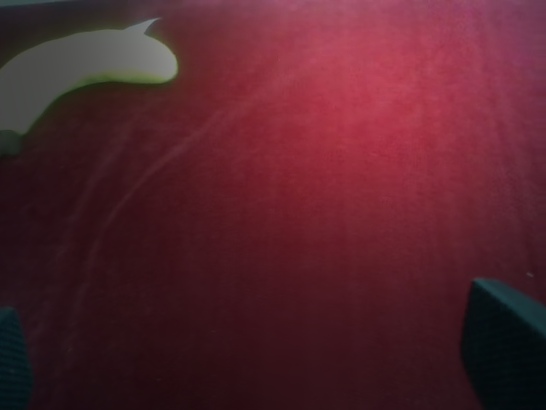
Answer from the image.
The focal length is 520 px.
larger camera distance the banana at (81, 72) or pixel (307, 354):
the banana at (81, 72)
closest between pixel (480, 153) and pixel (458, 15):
pixel (480, 153)
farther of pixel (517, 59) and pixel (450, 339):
pixel (517, 59)
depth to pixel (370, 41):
53.4 centimeters
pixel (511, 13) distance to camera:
53.9 centimeters
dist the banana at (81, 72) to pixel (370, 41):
28.5 centimeters
